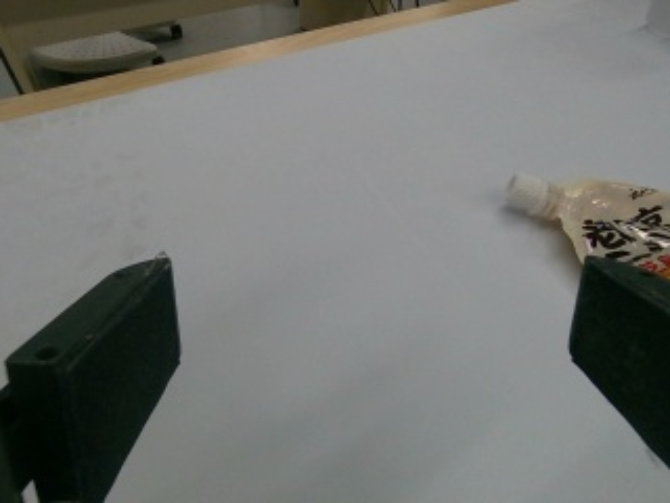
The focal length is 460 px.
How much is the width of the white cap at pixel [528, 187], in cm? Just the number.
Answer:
2.2
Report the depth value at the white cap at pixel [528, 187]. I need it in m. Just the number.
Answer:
0.240
